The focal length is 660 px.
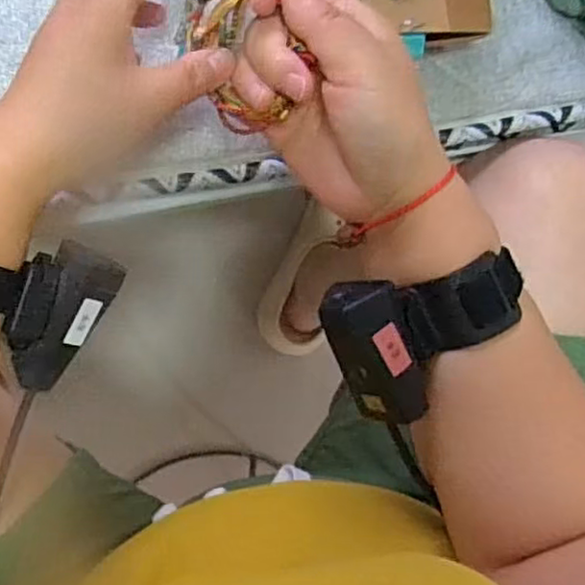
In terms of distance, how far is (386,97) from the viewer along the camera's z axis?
0.300m

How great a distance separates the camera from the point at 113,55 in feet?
0.934

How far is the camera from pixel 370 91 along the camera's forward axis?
0.299m

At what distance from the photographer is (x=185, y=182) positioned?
40.3 centimetres

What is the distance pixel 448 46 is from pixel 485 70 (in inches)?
1.21

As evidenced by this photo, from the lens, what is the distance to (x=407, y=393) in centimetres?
32.5

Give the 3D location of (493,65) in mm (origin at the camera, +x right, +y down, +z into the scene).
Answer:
(130, -151, 459)

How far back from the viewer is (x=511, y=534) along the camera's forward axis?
331 mm

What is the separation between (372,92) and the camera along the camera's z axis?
299 millimetres

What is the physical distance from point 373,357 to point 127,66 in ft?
0.574

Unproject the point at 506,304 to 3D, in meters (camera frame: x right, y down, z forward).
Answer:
(0.099, 0.005, 0.328)

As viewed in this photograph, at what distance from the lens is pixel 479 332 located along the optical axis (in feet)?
1.066

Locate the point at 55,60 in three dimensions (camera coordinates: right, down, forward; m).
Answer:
(-0.104, -0.101, 0.273)

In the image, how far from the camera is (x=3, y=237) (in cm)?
26.3
